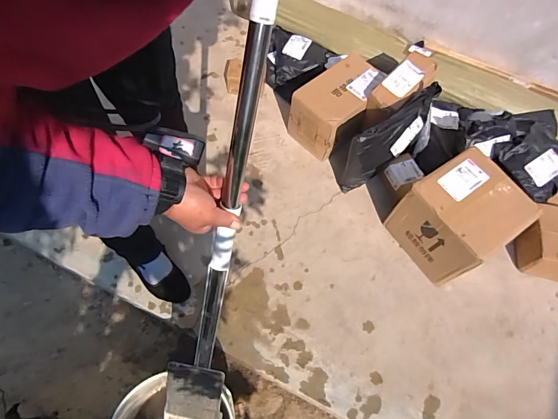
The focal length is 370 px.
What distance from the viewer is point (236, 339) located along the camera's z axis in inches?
38.05

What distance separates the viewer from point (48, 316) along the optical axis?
1093 millimetres

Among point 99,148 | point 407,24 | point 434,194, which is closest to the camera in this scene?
point 99,148

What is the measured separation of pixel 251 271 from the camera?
1051 mm

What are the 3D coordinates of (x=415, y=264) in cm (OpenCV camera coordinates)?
(39.8, 16.1, 108.7)

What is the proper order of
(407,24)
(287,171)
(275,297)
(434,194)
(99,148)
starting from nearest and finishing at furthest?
(99,148) < (434,194) < (275,297) < (287,171) < (407,24)

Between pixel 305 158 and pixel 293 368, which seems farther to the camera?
pixel 305 158

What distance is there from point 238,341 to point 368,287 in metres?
0.39

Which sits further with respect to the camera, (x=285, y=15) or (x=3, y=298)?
(x=285, y=15)

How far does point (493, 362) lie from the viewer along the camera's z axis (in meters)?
0.99

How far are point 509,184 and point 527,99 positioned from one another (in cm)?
53.9

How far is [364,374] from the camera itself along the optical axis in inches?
37.51

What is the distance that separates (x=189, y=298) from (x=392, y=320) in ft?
1.81

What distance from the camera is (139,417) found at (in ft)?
2.86

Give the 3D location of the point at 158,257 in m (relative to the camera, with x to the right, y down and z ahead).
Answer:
(-0.316, 0.127, 0.982)

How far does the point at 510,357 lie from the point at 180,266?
3.044ft

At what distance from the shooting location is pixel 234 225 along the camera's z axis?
50.4 cm

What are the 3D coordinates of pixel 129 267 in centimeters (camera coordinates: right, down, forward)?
(-41.0, 15.9, 102.6)

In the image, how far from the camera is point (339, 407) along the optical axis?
3.006 feet

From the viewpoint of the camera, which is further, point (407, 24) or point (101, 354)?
point (407, 24)

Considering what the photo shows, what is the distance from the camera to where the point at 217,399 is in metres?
0.77

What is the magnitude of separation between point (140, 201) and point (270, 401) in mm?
845

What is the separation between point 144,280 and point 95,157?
0.67 m
